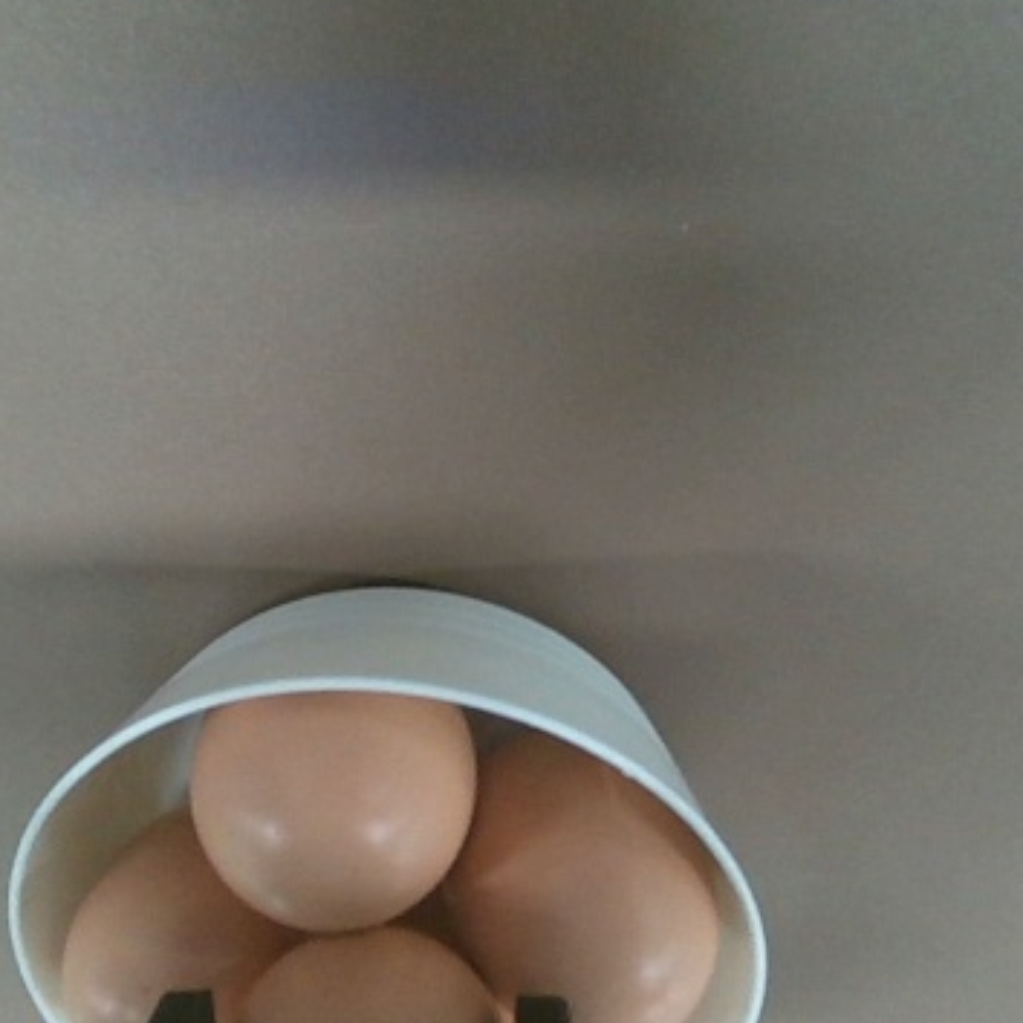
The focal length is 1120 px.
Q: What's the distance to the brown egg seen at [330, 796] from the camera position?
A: That's 14.7 centimeters.
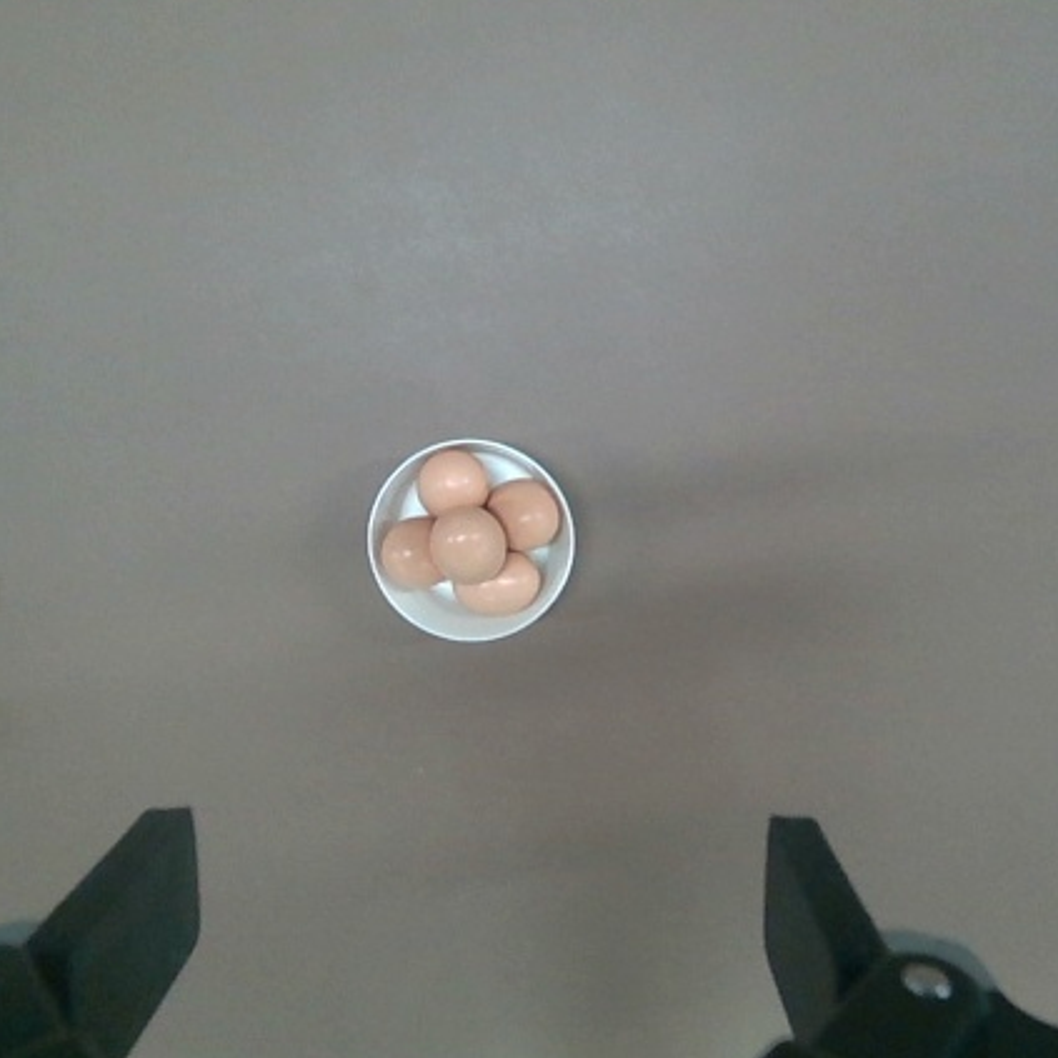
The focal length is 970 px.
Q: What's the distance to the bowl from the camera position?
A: That's 57.4 centimeters.
